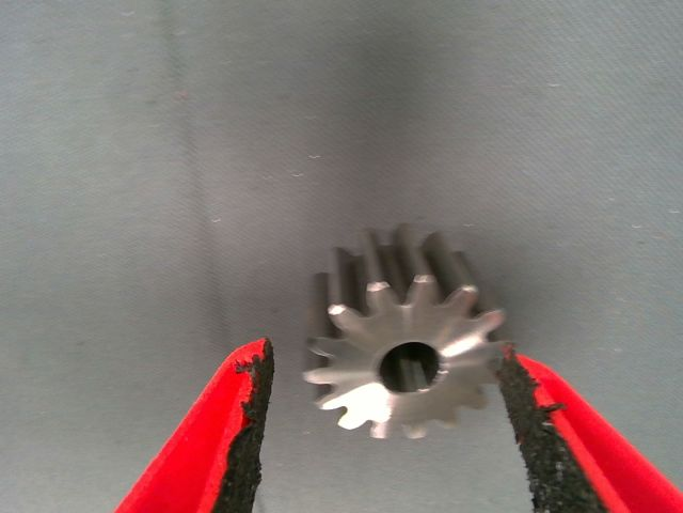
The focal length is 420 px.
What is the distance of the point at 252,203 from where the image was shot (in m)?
0.115

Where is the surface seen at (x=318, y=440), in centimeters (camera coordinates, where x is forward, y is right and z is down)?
(16.7, -1.2, 7.2)

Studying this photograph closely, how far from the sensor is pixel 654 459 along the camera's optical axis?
186 mm

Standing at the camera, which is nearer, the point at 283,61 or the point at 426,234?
the point at 283,61

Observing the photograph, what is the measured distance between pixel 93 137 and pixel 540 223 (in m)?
0.125

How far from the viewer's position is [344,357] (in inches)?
3.60

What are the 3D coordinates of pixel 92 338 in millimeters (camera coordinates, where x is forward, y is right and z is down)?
(133, -82, 25)

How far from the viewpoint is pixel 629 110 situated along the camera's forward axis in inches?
4.35

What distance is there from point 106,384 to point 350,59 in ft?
0.431

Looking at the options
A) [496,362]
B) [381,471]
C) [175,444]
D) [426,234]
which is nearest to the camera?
[175,444]

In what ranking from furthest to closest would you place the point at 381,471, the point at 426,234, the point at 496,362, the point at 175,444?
the point at 381,471 > the point at 426,234 > the point at 496,362 > the point at 175,444

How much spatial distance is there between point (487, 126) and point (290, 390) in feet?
0.356

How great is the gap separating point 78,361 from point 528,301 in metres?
0.152

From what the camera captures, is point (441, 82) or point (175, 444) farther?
point (441, 82)

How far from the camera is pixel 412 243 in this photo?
0.368 ft

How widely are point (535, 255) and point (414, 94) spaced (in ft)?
0.209

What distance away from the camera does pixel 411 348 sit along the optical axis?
10.3 cm

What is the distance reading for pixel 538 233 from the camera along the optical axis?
127 millimetres

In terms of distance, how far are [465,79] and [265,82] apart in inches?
1.96

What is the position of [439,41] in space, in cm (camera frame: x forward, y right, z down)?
(9.9, 2.2, -5.3)

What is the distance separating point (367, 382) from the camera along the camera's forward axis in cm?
9.5

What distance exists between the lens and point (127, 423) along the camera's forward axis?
153mm
